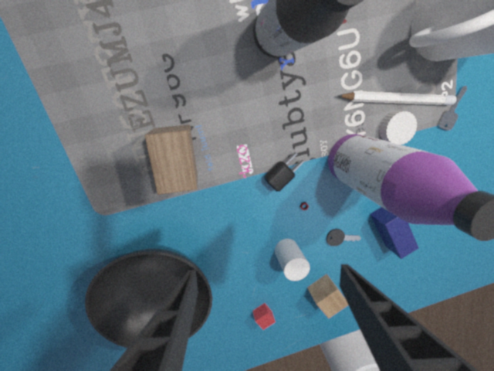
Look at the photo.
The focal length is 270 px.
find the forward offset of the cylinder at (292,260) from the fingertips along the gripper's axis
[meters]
Still 0.152 meters.

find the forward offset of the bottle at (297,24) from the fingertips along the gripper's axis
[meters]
Still 0.078 meters.

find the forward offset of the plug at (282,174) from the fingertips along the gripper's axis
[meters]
Still 0.171 meters.

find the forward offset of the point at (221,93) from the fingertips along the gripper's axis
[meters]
Still 0.180 meters.

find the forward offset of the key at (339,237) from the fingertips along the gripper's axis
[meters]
Still 0.203 meters.

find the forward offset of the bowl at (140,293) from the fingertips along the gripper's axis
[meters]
Still 0.167 meters.

